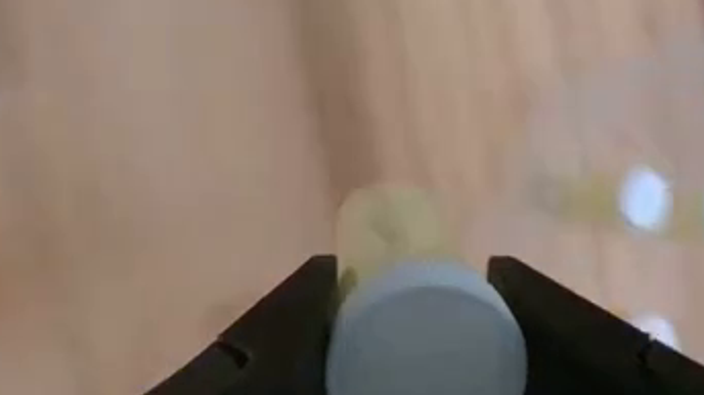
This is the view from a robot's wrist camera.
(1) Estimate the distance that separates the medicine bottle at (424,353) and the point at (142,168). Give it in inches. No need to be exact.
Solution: 8
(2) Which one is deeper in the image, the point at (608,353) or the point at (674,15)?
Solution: point at (674,15)
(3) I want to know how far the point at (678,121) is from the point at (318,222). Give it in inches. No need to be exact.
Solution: 9
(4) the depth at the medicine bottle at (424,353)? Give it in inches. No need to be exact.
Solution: 3
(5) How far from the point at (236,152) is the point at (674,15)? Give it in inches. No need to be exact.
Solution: 11
